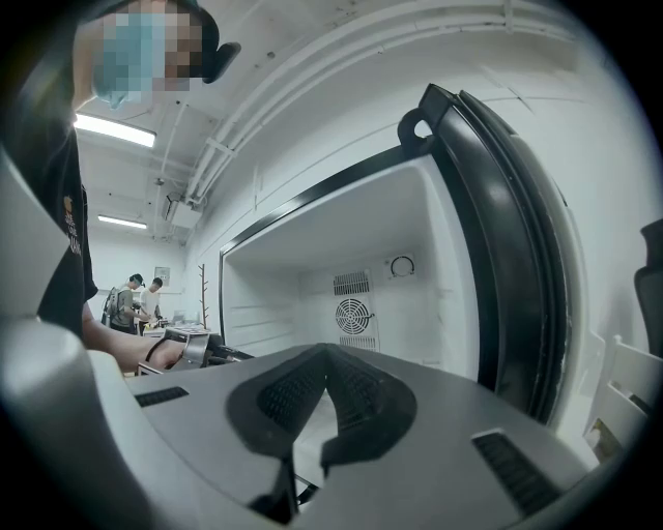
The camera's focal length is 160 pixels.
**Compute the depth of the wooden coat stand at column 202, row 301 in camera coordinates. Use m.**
around 1.876 m

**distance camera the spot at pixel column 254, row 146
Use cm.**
around 172.9 cm

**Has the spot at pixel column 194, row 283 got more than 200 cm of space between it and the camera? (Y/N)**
Y

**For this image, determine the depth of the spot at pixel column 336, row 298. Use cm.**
around 37.0 cm

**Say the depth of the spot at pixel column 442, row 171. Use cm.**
around 9.1 cm

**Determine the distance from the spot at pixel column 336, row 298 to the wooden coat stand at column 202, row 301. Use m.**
around 2.417 m

